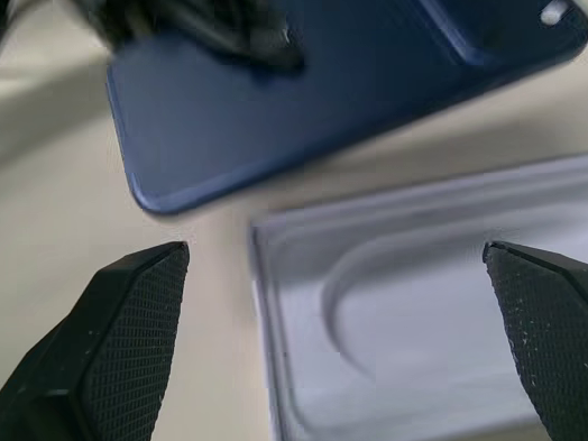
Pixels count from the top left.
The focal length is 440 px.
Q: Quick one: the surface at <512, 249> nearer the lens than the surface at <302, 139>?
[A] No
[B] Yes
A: [B] Yes
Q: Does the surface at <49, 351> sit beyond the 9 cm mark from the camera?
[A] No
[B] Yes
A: [A] No
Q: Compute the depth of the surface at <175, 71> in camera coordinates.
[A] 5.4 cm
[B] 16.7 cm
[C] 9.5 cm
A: [B] 16.7 cm
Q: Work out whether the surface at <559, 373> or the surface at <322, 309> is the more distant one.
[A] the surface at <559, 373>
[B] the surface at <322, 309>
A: [B] the surface at <322, 309>
